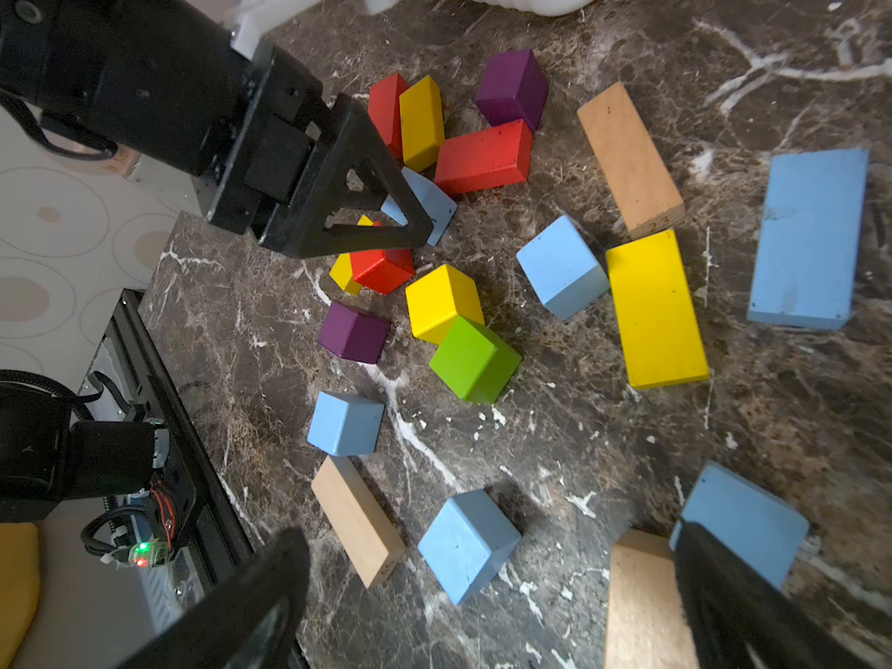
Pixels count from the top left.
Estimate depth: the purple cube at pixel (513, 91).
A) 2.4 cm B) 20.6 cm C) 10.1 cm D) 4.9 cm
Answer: B
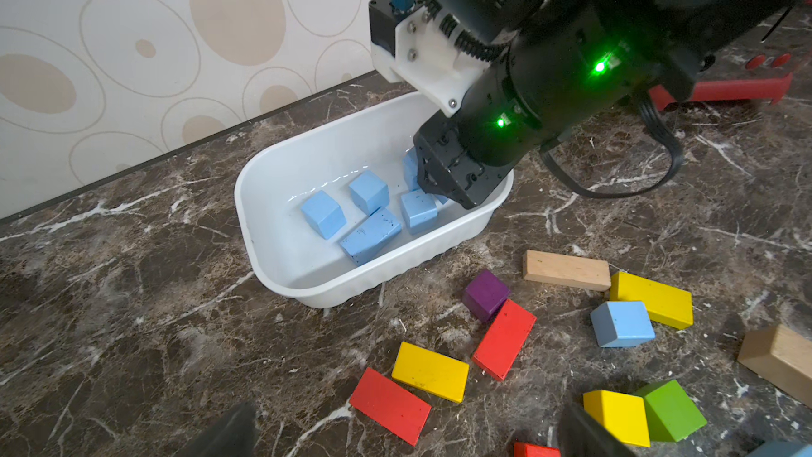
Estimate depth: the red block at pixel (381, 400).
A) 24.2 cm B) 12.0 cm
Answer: A
